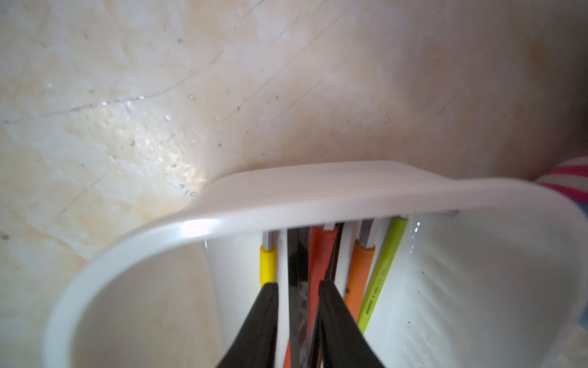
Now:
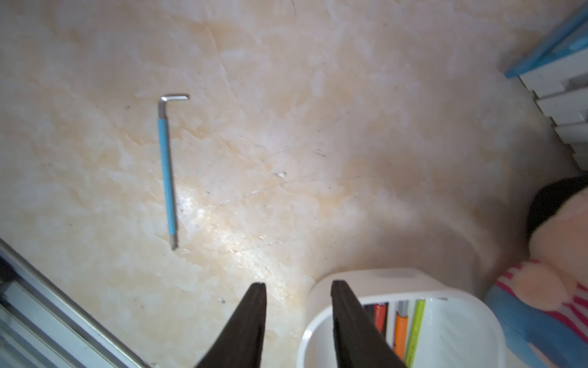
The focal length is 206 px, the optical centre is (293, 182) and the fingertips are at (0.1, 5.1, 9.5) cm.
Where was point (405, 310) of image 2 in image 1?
[371, 236]
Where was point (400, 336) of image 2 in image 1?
[358, 275]
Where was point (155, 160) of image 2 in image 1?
out of view
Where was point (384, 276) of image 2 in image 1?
[340, 171]
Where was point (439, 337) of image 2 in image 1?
[420, 273]
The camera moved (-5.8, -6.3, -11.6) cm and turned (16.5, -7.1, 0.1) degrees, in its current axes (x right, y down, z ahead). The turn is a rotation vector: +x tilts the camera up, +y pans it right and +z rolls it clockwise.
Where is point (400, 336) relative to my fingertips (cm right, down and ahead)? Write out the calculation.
In image 1: (358, 275)
Lens distortion: small, but non-square pixels can throw off triangulation
Depth by eye ≈ 21.6 cm
Right of the camera ≈ 11.2 cm
Down from the camera ≈ 15.0 cm
Offset = (right, down, depth) − fingertips = (11.2, 15.0, 21.6) − (0.1, 5.1, 9.5) = (11.1, 9.9, 12.1) cm
Would the fingertips close on that exact spot? no
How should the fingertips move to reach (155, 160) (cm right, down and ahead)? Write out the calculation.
In image 1: out of view, so can't triangulate
Depth by eye ≈ 21.5 cm
Right of the camera = (x − centre x) × depth ÷ focal length = (155 − 293) × 21.5 ÷ 206 = -14.4 cm
Down from the camera = (y − centre y) × depth ÷ focal length = (160 − 182) × 21.5 ÷ 206 = -2.3 cm
Offset = (right, down, depth) − fingertips = (-14.4, -2.3, 21.5) − (0.1, 5.1, 9.5) = (-14.5, -7.4, 12.0) cm
Would the fingertips close on that exact spot? no
